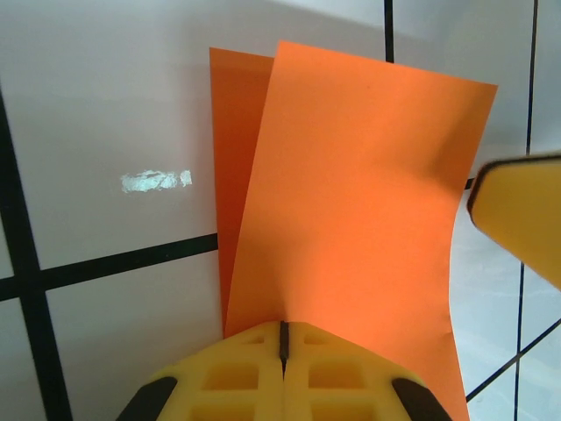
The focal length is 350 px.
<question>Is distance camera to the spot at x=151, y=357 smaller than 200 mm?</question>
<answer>Yes</answer>
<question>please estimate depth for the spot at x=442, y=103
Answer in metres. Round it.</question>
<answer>Approx. 0.12 m</answer>
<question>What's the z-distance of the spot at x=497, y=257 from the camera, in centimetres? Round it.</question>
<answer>Approx. 16 cm</answer>
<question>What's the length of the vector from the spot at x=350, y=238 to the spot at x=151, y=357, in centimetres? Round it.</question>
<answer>Approx. 6 cm</answer>
